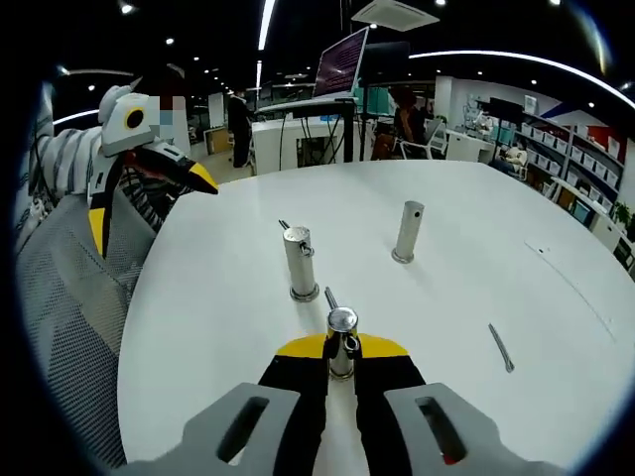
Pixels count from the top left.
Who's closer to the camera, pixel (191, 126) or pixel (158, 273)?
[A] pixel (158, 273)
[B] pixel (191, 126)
[A] pixel (158, 273)
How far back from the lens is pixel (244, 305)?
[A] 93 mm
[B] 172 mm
[B] 172 mm
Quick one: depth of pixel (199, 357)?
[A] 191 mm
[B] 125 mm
[B] 125 mm
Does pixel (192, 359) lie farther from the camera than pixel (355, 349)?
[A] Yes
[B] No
[A] Yes
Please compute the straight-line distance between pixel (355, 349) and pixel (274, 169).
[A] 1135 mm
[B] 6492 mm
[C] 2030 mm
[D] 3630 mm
[C] 2030 mm
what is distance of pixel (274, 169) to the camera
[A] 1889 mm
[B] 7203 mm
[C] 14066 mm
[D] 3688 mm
[A] 1889 mm
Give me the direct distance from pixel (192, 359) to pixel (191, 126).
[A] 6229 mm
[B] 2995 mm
[A] 6229 mm
